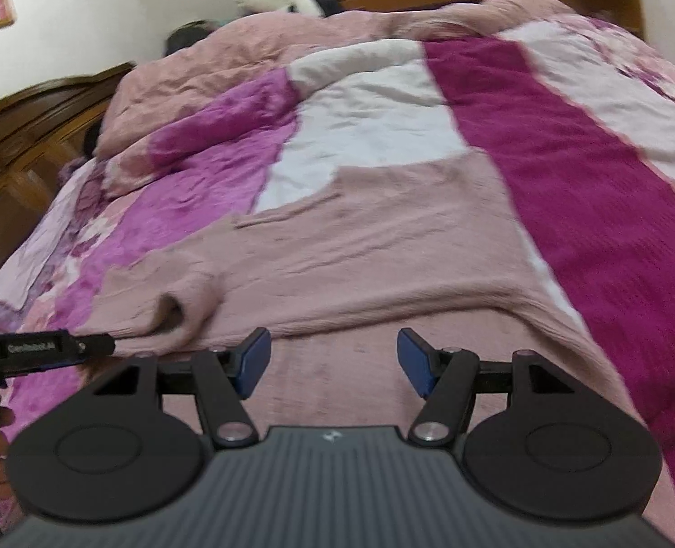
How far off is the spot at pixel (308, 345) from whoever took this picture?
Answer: 9.0 in
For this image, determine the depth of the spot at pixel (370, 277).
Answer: 9.9 in
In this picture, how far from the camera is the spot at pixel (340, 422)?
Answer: 7.1 in
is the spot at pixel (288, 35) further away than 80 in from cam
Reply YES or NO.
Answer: NO
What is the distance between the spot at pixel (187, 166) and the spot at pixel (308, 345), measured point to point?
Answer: 24.8 in
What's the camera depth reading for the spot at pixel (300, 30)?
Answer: 34.4 in
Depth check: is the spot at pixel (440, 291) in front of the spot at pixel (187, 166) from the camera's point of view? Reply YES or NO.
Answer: YES
